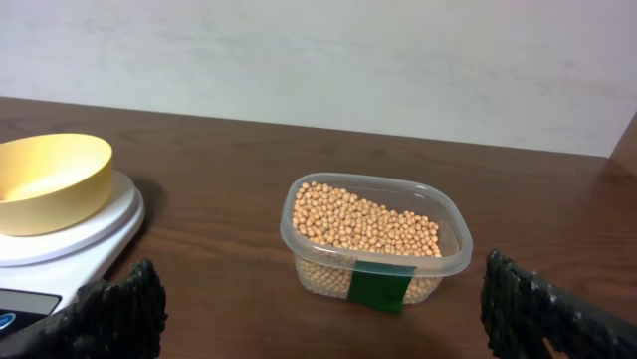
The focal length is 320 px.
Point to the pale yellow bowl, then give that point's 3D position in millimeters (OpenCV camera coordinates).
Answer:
(48,181), at (-270, 4, 323)

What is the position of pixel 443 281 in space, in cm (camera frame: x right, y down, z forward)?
(12.6, 10.2, 31.7)

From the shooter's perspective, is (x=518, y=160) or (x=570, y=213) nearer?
(x=570, y=213)

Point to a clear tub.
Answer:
(437, 261)

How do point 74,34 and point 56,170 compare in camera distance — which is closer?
point 56,170

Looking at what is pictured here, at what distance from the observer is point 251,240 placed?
0.345 m

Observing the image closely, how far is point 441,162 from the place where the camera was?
535 mm

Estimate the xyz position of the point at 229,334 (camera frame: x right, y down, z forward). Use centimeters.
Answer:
(-6.8, 12.4, 25.4)

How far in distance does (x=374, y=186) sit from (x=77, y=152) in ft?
1.009

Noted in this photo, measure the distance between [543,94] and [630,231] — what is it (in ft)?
0.934

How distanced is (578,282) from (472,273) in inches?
4.32

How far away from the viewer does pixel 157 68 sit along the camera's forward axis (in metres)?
0.569

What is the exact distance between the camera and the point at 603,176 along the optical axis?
539 millimetres

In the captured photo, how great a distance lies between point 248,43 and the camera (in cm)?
54.8

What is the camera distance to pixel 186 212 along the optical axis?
0.375 meters

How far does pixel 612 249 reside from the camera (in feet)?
1.227

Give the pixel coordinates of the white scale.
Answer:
(69, 244)

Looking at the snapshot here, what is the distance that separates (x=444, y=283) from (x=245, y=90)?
0.457m

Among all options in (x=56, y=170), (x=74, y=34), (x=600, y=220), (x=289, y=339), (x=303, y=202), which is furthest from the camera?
(x=74, y=34)

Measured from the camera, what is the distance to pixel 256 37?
0.544 m
